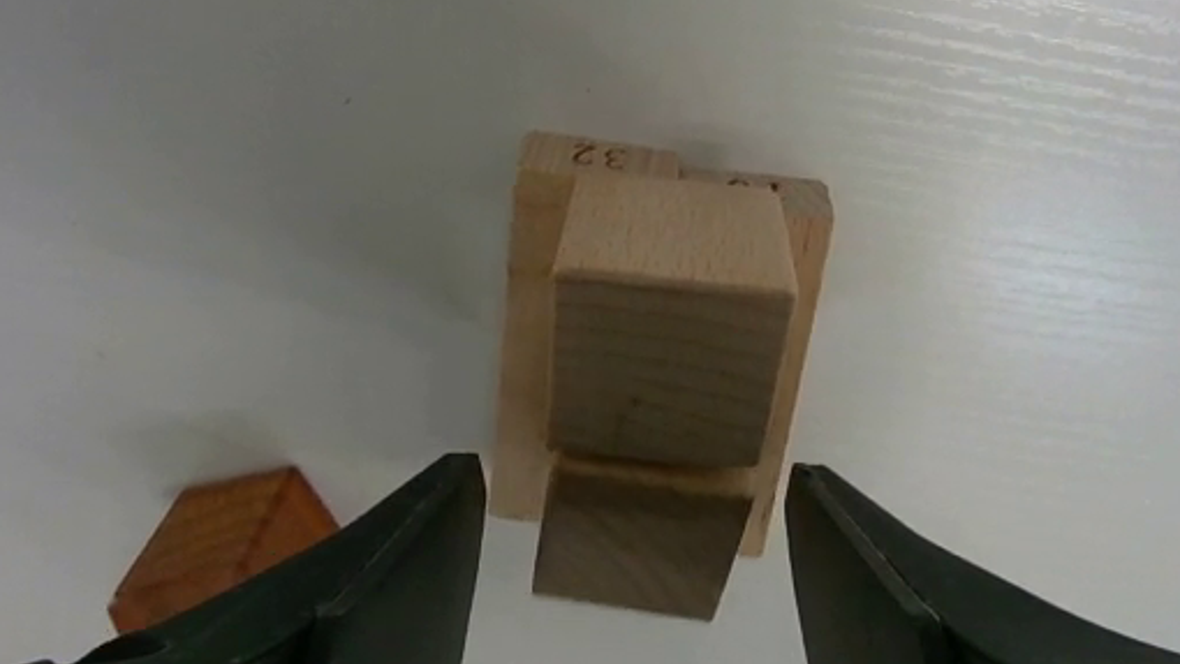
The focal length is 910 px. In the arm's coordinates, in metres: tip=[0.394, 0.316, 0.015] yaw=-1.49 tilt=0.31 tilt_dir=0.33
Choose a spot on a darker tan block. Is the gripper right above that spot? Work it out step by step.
Darker tan block: at (639, 549)
Where the gripper would land: (627, 476)
Gap right in the image ≈ 0.003 m
Gap up in the image ≈ 0.006 m (as if seen from straight overhead; perspective puts the point's pixel below the landing spot)
Image right, in the arm's axes = (cos(yaw), sin(yaw)) = (cos(-1.49), sin(-1.49)) = (0.081, -0.997)
Image up, in the arm's axes = (-sin(yaw), cos(yaw)) = (0.997, 0.081)
Move = gap right × image right + gap up × image up = 0.003 × (0.081, -0.997) + 0.006 × (0.997, 0.081) = (0.006, -0.003) m
New position = tip + move = (0.394, 0.316) + (0.006, -0.003) = (0.400, 0.313) m
Distance to move = √(0.006² + (-0.003)²) = 0.007 m
Lined up (within 0.02 m)? 0.007 < 0.02, so yes
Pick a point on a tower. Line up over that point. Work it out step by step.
Tower: at (667, 322)
Where the gripper would land: (627, 476)
Gap right in the image ≈ 0.006 m
Gap up in the image ≈ 0.041 m
Image right, in the arm's axes = (cos(yaw), sin(yaw)) = (cos(-1.49), sin(-1.49)) = (0.081, -0.997)
Image up, in the arm's axes = (-sin(yaw), cos(yaw)) = (0.997, 0.081)
Move = gap right × image right + gap up × image up = 0.006 × (0.081, -0.997) + 0.041 × (0.997, 0.081) = (0.041, -0.003) m
New position = tip + move = (0.394, 0.316) + (0.041, -0.003) = (0.435, 0.313) m
Distance to move = √(0.041² + (-0.003)²) = 0.041 m
Lined up before moving (within 0.02 m)? 0.041 ≥ 0.02, so no
